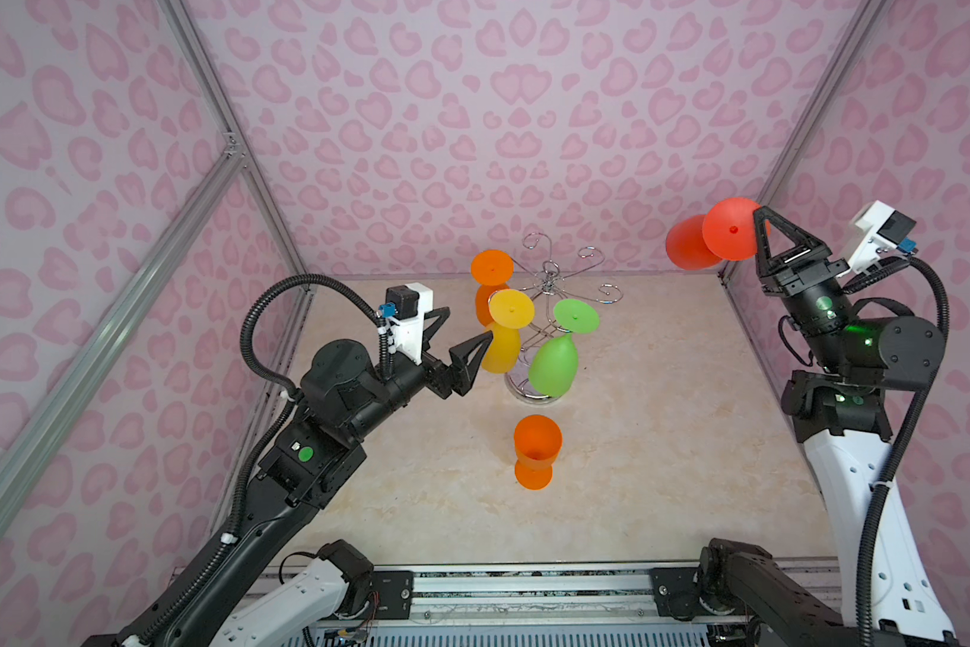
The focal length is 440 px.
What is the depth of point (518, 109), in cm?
92.3
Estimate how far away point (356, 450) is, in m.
0.47
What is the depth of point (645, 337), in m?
1.10
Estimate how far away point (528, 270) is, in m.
0.80
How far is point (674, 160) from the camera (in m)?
1.01
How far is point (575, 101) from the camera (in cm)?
91.1
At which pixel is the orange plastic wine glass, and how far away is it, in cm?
(537, 438), 76.8 cm
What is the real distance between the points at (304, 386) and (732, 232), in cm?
51.4
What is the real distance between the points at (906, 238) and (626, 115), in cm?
59.2
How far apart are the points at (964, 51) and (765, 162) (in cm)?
37.7
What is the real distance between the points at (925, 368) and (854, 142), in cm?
63.5
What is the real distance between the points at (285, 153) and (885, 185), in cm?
117.2
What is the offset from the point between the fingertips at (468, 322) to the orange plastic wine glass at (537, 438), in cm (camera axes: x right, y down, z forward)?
11.0, 20.4, 15.7
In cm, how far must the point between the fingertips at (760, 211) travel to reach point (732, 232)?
3.8
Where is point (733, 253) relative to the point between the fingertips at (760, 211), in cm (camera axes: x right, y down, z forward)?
-2.8, 4.9, 0.8
